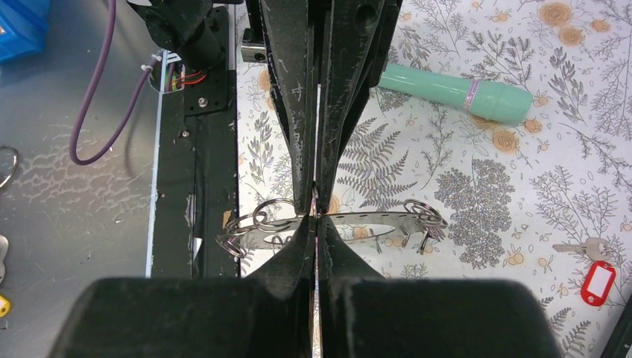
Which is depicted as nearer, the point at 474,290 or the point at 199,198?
the point at 474,290

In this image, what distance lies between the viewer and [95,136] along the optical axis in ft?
1.681

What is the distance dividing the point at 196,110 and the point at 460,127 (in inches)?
14.76

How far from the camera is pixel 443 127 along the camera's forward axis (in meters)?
0.415

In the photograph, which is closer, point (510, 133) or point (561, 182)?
point (561, 182)

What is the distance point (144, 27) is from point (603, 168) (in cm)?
71.6

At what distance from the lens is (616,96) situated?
0.389m

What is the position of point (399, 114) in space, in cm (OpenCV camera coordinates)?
(10.8, -9.1, 43.2)

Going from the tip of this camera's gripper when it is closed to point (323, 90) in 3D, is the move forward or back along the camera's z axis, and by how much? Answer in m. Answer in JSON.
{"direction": "back", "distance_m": 0.022}

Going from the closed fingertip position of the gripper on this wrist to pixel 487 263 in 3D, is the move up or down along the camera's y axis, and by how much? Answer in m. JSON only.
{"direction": "down", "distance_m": 0.072}

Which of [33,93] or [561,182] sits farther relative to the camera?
[33,93]

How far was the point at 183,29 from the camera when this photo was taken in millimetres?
403

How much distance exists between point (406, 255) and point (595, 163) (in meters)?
0.243

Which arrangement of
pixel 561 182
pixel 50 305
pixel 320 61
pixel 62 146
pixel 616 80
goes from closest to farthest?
1. pixel 320 61
2. pixel 561 182
3. pixel 616 80
4. pixel 50 305
5. pixel 62 146

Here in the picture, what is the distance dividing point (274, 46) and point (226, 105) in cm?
38.3

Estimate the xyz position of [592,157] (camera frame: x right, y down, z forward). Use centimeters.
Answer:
(32.0, -2.9, 37.2)

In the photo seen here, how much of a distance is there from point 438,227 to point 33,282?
1.829ft

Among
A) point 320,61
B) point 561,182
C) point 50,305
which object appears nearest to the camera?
point 320,61

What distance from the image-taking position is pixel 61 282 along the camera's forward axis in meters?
0.444

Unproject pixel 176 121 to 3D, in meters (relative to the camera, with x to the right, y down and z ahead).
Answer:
(-0.218, -0.094, 0.490)

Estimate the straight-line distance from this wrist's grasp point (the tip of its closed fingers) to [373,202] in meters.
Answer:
0.262

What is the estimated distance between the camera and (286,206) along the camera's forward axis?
0.421 meters

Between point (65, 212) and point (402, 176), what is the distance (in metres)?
0.493

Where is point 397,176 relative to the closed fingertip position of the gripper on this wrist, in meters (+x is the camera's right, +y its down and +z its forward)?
(0.100, -0.026, 0.258)

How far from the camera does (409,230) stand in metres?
0.380

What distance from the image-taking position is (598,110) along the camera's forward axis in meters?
0.387

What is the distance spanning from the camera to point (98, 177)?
486 mm
